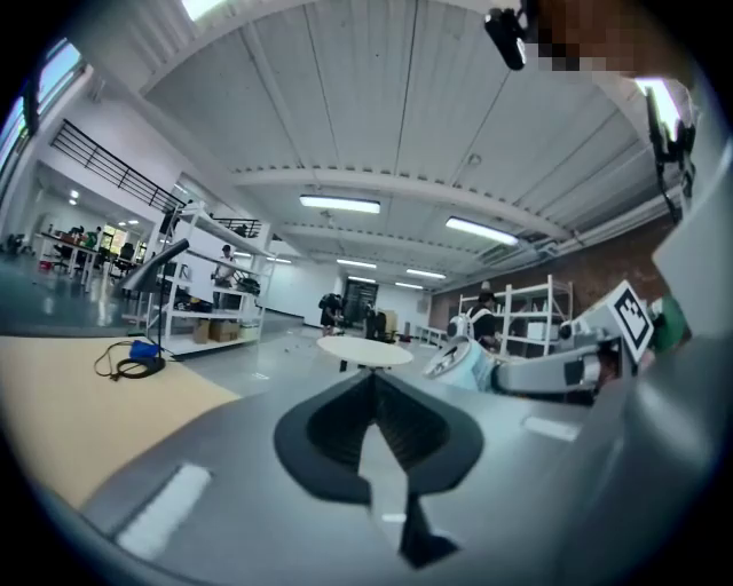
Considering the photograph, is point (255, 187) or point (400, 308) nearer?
point (255, 187)

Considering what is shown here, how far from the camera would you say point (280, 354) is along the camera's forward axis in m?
2.865

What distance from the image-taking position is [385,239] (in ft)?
12.587

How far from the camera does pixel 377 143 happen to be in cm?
153.3

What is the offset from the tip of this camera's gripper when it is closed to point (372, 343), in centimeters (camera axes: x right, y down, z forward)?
(3.9, 63.8, 190.3)

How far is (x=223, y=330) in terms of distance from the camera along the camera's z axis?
212.7cm

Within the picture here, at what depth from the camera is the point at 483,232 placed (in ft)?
7.076

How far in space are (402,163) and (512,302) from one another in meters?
3.533

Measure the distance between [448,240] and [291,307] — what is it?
489.2 centimetres

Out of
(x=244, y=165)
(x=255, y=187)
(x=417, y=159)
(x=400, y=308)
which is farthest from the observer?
(x=400, y=308)

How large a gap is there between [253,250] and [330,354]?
2.769 meters

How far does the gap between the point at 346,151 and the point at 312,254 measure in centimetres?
370.1

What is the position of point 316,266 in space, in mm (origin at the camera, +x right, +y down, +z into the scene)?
(-1682, -667, 5395)

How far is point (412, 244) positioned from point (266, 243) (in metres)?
3.299

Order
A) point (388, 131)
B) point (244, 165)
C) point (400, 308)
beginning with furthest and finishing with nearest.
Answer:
point (400, 308), point (244, 165), point (388, 131)

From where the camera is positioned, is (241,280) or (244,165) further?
(241,280)

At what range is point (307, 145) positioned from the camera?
1.630 meters

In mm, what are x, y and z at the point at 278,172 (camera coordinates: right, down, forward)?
(-1287, -1642, 2035)

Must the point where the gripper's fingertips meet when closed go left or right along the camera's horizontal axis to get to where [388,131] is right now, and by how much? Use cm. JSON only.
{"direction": "right", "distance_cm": 18.9}

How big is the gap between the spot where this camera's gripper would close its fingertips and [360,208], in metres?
2.429

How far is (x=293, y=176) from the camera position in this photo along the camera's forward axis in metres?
2.016

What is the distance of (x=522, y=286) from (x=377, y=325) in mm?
3468

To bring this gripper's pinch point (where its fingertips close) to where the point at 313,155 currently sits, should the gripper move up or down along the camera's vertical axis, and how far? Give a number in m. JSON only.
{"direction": "up", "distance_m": 1.688}

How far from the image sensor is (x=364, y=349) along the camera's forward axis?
1625 millimetres

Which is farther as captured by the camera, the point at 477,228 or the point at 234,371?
the point at 477,228

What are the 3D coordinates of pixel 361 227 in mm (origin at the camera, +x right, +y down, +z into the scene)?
(-163, -1287, 3595)

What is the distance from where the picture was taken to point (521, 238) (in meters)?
2.441
